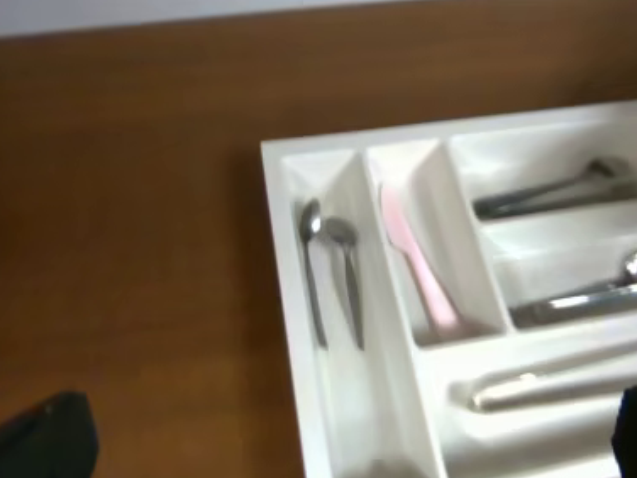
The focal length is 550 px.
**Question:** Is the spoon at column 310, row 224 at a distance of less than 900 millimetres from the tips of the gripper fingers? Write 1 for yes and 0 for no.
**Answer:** 1

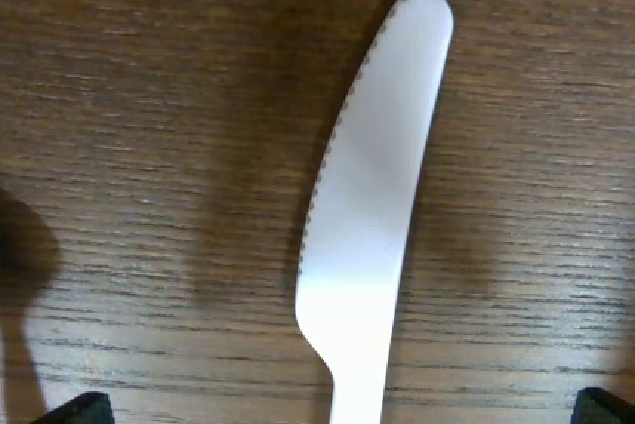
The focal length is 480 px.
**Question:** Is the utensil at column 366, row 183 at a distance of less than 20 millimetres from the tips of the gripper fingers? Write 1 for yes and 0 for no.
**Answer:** 0

